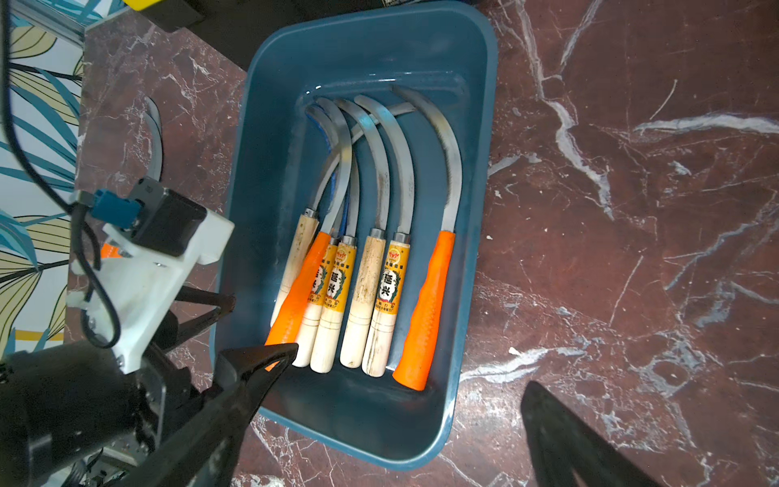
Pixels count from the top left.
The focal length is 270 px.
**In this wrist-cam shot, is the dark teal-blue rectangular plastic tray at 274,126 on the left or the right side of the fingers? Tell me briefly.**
Left, that's it.

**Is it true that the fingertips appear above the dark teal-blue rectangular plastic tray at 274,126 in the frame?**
No.

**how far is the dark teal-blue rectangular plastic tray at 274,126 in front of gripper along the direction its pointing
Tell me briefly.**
Roughly 10.9 in ahead of the tips.

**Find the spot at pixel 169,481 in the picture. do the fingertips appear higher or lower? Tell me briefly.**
The fingertips are higher in the picture.

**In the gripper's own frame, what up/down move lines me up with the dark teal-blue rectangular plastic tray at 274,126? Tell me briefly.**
Shift 2.2 in up.

